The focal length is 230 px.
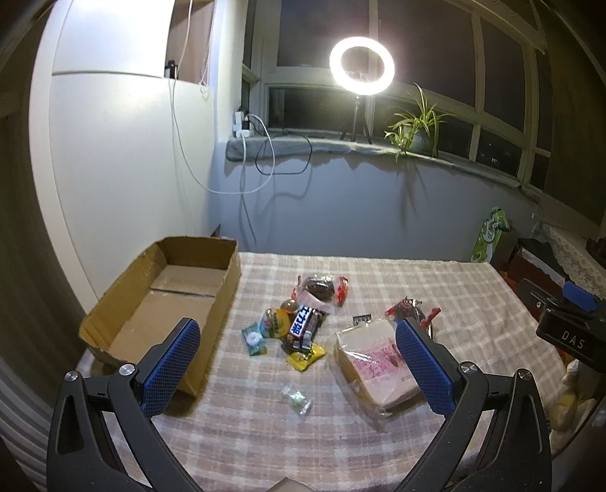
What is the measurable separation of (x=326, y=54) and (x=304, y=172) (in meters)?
1.056

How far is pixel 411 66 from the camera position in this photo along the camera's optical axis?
3.533ft

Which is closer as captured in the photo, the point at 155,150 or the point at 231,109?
the point at 155,150

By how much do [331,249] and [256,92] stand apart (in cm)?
111.5

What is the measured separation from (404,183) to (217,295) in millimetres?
763

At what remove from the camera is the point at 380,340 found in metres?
0.250

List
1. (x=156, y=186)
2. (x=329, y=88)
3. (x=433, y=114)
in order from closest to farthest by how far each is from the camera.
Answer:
(x=156, y=186), (x=433, y=114), (x=329, y=88)

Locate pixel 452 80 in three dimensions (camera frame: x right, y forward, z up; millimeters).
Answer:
(1124, 1073, 1254)

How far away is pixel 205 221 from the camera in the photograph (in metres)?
0.742

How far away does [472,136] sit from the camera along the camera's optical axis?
1.258m

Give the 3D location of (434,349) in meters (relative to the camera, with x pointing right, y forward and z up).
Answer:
(0.053, 0.074, -0.039)

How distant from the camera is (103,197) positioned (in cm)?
27.8

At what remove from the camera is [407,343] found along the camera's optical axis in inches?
3.63

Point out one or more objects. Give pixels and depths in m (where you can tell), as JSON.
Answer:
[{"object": "small clear-wrapped candy", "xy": [297, 399]}, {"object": "round wrapped pastry", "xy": [320, 290], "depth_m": 0.359}, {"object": "green candy", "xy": [253, 339], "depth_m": 0.284}, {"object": "dark chocolate bar", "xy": [303, 327], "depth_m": 0.289}, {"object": "yellow candy", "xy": [305, 356], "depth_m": 0.266}, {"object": "bagged bread slice", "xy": [375, 367], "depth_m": 0.217}]

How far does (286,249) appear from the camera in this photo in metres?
0.936

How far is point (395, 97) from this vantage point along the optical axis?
1.204 meters

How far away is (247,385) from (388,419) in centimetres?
16.4

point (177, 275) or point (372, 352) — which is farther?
point (177, 275)
